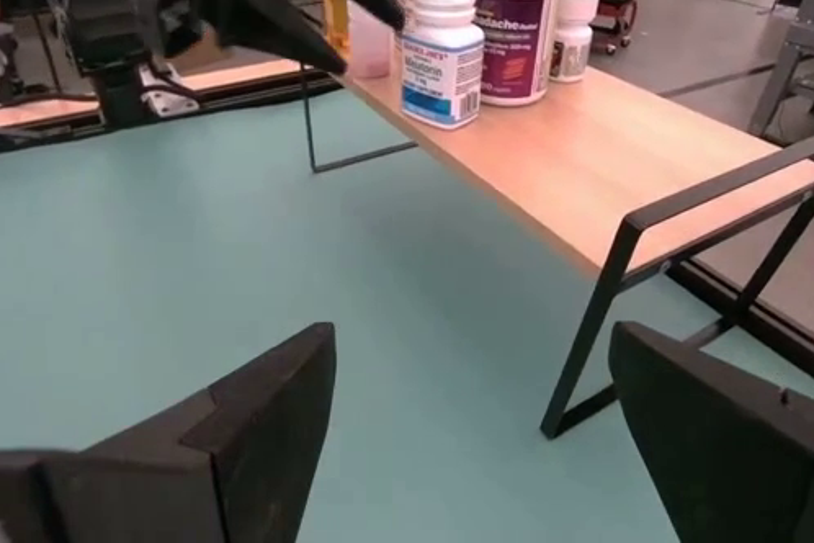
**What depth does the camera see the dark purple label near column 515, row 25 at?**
35 centimeters

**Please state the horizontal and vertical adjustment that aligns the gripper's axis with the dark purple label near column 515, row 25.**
Right: 5 centimeters / up: 7 centimeters

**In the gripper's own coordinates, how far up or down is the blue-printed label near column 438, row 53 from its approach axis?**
Up: 6 centimeters

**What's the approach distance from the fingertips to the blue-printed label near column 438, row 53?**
27 centimeters

